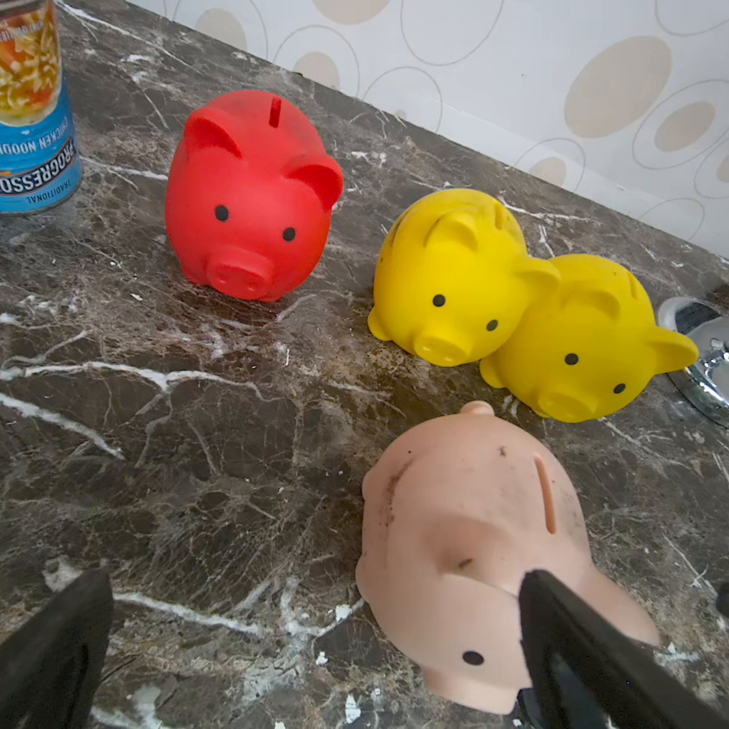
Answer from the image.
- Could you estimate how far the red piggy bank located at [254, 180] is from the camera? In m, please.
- Approx. 0.207 m.
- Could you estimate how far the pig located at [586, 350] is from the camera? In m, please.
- Approx. 0.257 m.
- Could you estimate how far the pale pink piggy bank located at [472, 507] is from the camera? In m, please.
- Approx. 0.164 m.
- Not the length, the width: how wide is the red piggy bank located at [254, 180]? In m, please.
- Approx. 0.090 m.
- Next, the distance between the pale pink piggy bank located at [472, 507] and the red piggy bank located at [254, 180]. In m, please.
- Approx. 0.175 m.
